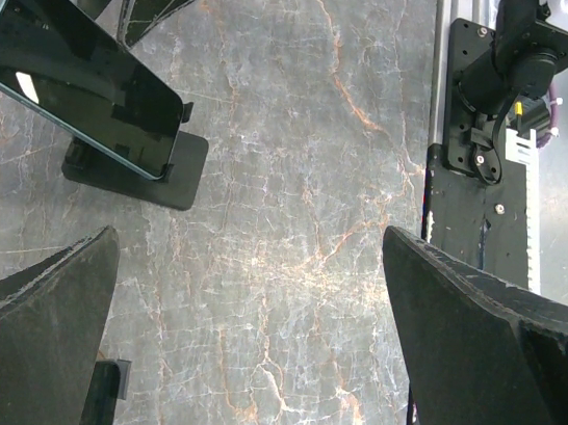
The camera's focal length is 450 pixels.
> Please say if the phone stand at (89,167) is on the left or right of the tool.
Left
> The phone stand at (89,167): how far in front of the fingers, along the direction the hand points (meters)?
0.173 m
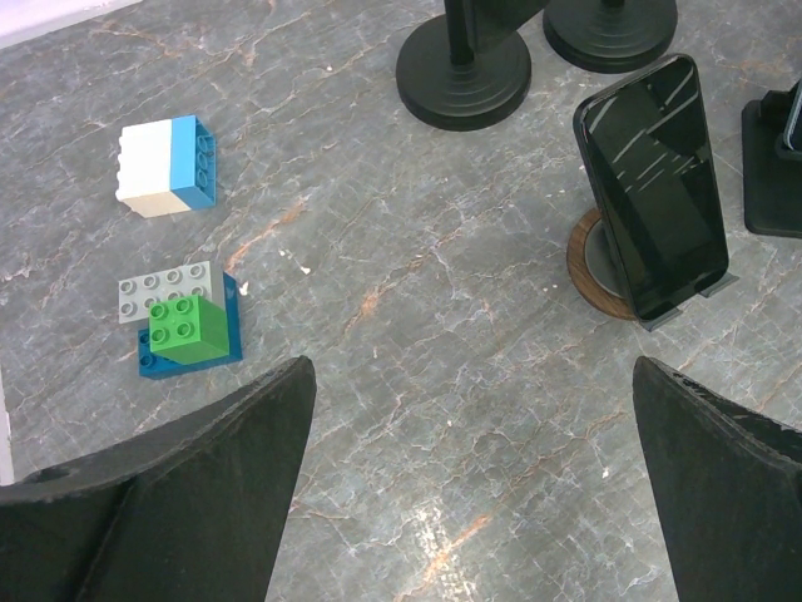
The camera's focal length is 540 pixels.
> Please say if the green brick is on the left or right of the tool.
Left
> The white-and-blue block: how far in front of the fingers, along the direction the hand points (meters)?
0.271 m
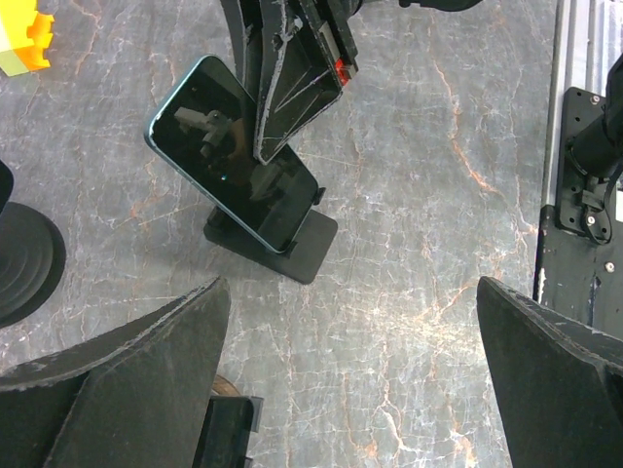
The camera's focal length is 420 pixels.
> Please say if the phone stand at (311,239) is on the left or right of the tool.
Left
> The phone stand at (311,239): how far in front of the fingers, along the direction the hand points (meters)?
0.179 m
